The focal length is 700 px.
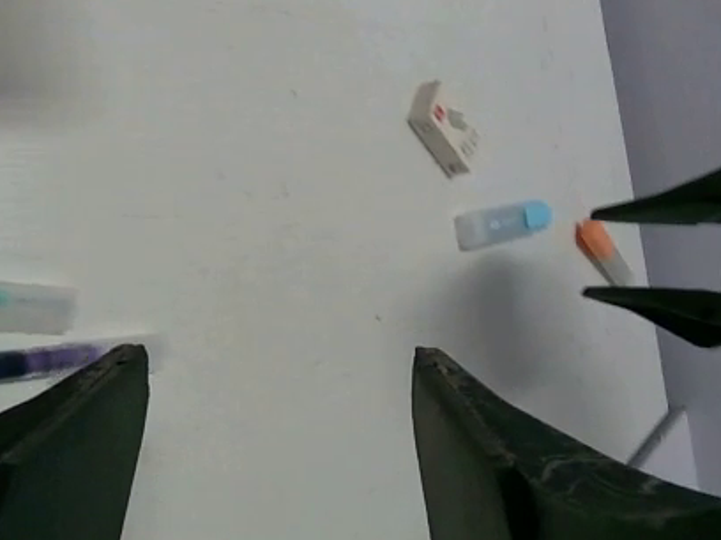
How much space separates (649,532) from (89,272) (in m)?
0.231

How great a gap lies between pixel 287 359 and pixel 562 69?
0.441 m

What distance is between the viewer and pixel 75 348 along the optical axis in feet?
0.764

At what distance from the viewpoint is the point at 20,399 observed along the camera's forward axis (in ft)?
0.724

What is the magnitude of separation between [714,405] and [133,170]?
0.749m

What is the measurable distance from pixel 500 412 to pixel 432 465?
26 mm

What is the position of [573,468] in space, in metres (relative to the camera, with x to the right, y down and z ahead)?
(0.025, 0.023, 0.083)

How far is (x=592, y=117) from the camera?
0.688 m

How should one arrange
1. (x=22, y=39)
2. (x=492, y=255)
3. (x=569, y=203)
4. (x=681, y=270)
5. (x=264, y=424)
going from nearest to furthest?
(x=22, y=39) → (x=264, y=424) → (x=492, y=255) → (x=569, y=203) → (x=681, y=270)

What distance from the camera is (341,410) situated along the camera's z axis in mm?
349

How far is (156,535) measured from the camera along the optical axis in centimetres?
25.6

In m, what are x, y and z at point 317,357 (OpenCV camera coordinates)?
(-0.022, 0.043, 0.338)

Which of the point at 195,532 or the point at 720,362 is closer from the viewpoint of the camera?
the point at 195,532

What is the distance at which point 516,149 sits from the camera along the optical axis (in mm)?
544

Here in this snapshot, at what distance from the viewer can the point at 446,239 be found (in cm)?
44.7

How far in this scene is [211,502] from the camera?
0.278 m

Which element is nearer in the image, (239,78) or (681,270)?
(239,78)

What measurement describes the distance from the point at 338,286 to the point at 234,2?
0.478 feet

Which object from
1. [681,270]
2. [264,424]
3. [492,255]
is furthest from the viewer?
[681,270]

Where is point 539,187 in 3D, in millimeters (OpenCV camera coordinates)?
(142, -65, 570)

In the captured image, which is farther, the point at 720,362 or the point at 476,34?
the point at 720,362

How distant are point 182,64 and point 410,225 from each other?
174mm

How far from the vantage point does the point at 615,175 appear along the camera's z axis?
0.724 m
